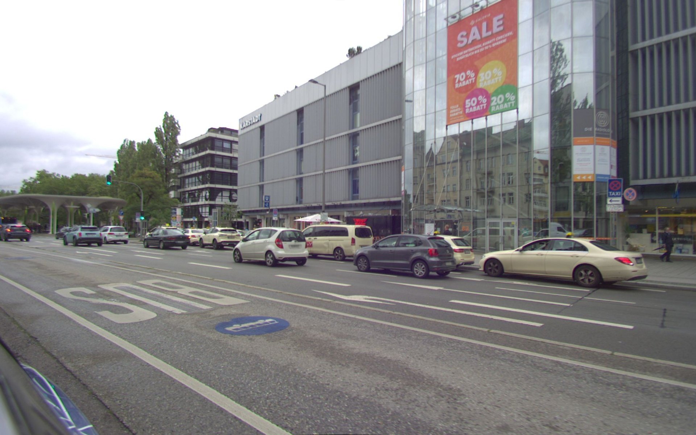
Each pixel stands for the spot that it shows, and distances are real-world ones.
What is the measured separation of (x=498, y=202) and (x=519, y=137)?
184 inches

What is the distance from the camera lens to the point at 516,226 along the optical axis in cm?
2109

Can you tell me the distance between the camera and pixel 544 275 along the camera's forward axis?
11.5 meters

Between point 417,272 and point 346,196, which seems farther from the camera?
point 346,196

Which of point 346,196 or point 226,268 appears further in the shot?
point 346,196

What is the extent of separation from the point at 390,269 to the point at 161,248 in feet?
62.3

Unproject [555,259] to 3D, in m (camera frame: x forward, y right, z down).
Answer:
(11.28, 6.64, 1.30)

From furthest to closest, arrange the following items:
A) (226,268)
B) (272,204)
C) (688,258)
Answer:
(272,204) > (688,258) > (226,268)

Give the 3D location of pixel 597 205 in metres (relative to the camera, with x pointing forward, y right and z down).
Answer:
(18.77, 13.25, -0.54)

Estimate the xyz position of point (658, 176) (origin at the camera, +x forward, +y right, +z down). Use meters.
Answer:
(20.52, 17.90, -2.20)

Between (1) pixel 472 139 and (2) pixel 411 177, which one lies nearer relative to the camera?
(1) pixel 472 139

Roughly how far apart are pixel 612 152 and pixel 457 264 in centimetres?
1442

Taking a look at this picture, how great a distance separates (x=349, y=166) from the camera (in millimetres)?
42558

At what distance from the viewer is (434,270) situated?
1132cm

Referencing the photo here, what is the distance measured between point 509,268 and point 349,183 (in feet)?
102

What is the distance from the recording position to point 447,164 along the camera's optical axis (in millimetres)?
24886

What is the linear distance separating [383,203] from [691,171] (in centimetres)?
2354

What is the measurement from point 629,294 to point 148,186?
52093 mm

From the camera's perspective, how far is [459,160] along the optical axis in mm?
24186

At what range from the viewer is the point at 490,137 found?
22.7 meters

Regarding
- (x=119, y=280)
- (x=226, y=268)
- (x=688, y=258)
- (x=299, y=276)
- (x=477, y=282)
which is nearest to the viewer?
(x=119, y=280)

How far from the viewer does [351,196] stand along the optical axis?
4208 centimetres

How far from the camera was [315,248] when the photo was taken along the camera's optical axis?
14570 mm
